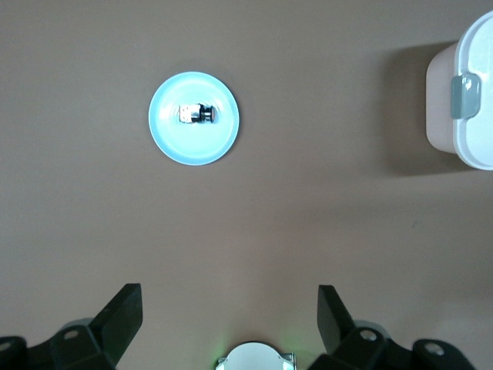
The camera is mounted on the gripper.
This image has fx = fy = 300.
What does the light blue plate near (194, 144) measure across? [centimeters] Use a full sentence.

In reality, the light blue plate near (194, 144) is 18.5 cm wide.

